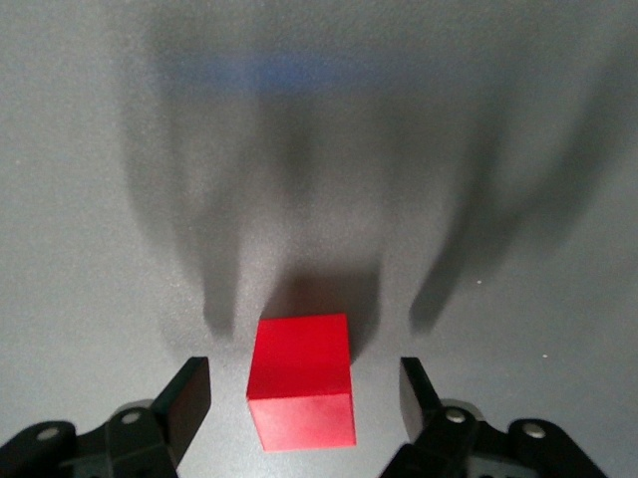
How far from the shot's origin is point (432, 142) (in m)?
0.116

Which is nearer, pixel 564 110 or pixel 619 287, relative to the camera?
pixel 564 110

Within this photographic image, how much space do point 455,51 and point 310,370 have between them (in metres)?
0.107

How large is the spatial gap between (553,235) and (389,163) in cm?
6.6

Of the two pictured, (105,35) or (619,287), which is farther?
(619,287)

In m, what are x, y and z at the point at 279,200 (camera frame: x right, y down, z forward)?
(-0.014, -0.013, 0.127)

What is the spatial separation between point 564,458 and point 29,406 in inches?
9.02

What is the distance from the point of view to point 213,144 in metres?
0.116

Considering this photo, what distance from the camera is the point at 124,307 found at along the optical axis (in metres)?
0.153

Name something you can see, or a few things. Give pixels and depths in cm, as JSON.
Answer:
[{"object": "red cube", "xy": [301, 380], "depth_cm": 12.9}]

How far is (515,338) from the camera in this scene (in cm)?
16.3

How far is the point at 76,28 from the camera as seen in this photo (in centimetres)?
9.9

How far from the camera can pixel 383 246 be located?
137 mm

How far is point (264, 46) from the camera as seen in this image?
101 mm

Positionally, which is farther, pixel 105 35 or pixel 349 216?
pixel 349 216

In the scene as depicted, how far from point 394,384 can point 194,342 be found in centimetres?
9.3

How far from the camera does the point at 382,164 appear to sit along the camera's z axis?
12.0 cm

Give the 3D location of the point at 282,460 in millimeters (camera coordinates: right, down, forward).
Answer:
(-22, 126, 219)
